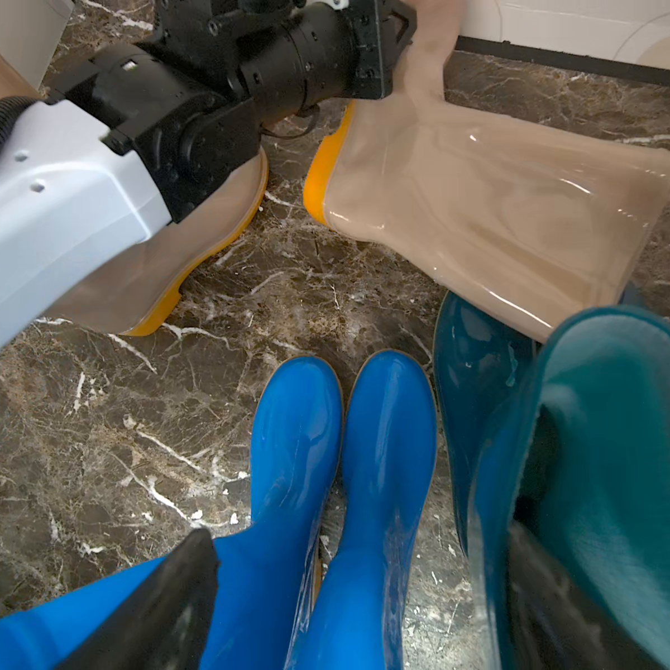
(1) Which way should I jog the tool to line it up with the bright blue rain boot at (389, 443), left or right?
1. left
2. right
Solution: 2
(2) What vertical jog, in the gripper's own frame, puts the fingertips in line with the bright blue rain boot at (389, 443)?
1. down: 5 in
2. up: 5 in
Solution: 1
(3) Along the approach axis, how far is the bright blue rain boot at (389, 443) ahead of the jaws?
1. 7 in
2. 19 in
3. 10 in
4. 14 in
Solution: 1
